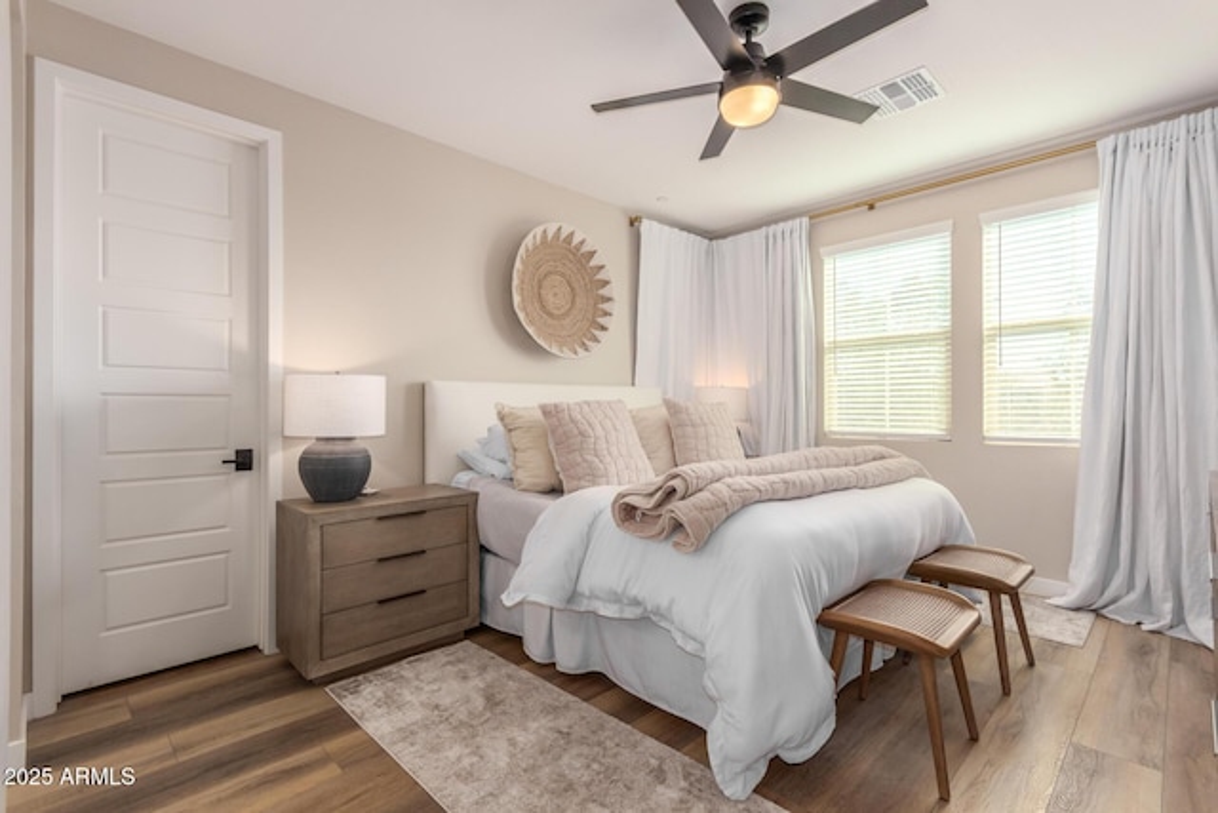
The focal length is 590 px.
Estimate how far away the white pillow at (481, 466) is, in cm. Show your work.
Opposite edges: (458, 453), (511, 477)
Physical span ~ 30.6 cm
Span in the image = sqrt((511 - 458)**2 + (477 - 453)**2) = 58 px
Depth = focal length * physical span / span in the image = 590 * 30.6 / 58 = 311.3 cm
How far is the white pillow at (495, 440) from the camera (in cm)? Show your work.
Opposite edges: (488, 426), (508, 463)
Physical span ~ 21.9 cm
Span in the image = sqrt((508 - 488)**2 + (463 - 426)**2) = 42 px
Depth = focal length * physical span / span in the image = 590 * 21.9 / 42 = 307.6 cm
